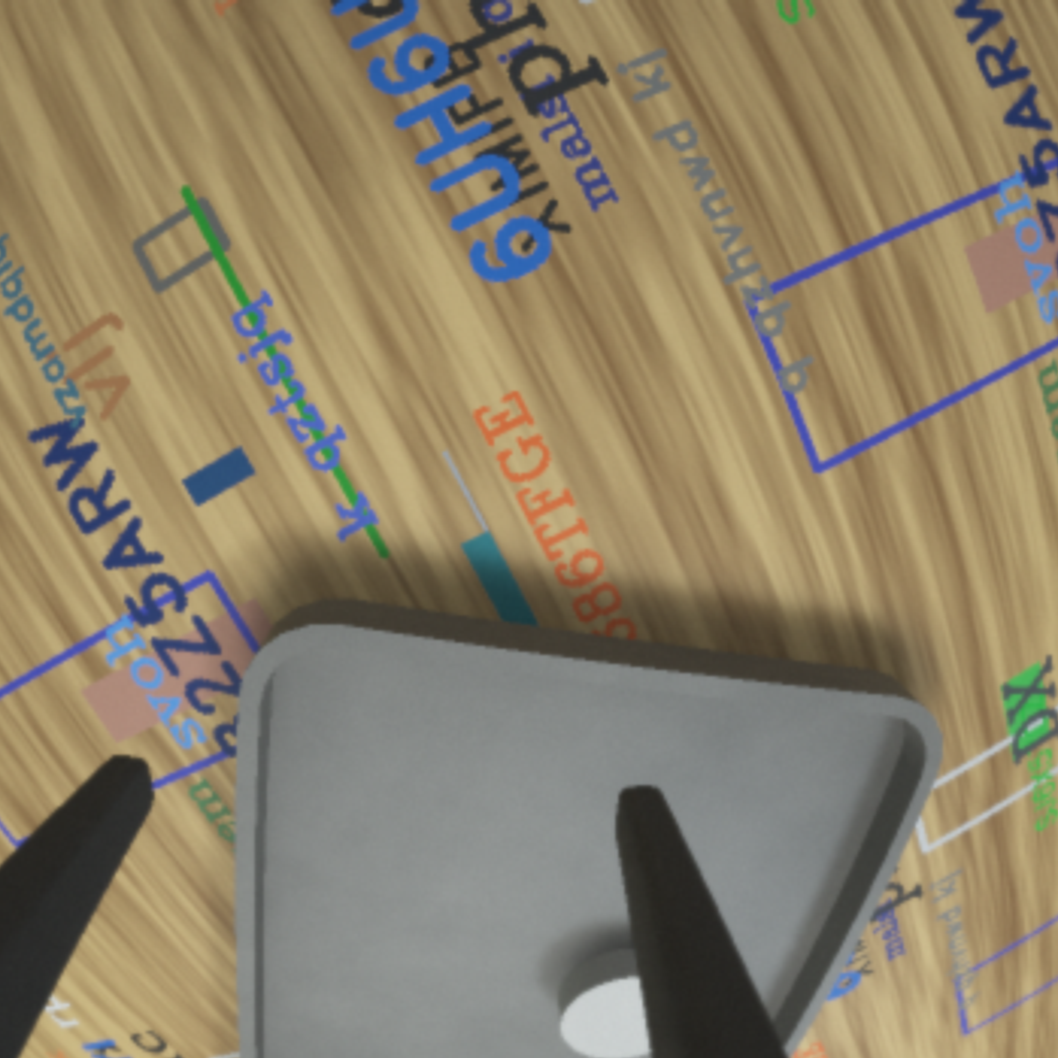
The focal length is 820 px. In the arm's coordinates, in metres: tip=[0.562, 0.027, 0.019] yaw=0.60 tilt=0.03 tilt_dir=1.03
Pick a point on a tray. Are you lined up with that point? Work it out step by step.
Tray: at (504, 835)
Going straight down, the gripper lands at: (413, 607)
Error right in the picture ~ 0.024 m
Error up in the picture ~ -0.065 m
Picture right, in the arm's axes = (cos(yaw), sin(yaw)) = (cos(0.60), sin(0.60)) = (0.825, 0.565)
Picture up, in the arm's axes = (-sin(yaw), cos(yaw)) = (-0.565, 0.825)
Move = error right * picture right + error up * picture up = 0.024 * (0.825, 0.565) + (-0.065) * (-0.565, 0.825) = (0.057, -0.040) m
New position = tip + move = (0.562, 0.027) + (0.057, -0.040) = (0.619, -0.013) m
Distance to move = sqrt(0.057**2 + (-0.040)**2) = 0.070 m
Lined up (within 0.02 m)? 0.070 >= 0.02, so no
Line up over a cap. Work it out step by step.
Cap: at (604, 1007)
Going straight down, the gripper lands at: (413, 607)
Error right in the picture ~ 0.058 m
Error up in the picture ~ -0.123 m
Picture right, in the arm's axes = (cos(yaw), sin(yaw)) = (cos(0.60), sin(0.60)) = (0.825, 0.565)
Picture up, in the arm's axes = (-sin(yaw), cos(yaw)) = (-0.565, 0.825)
Move = error right * picture right + error up * picture up = 0.058 * (0.825, 0.565) + (-0.123) * (-0.565, 0.825) = (0.117, -0.069) m
New position = tip + move = (0.562, 0.027) + (0.117, -0.069) = (0.679, -0.042) m
Distance to move = sqrt(0.117**2 + (-0.069)**2) = 0.136 m
Already lined up (within 0.02 m)? 0.136 >= 0.02, so no
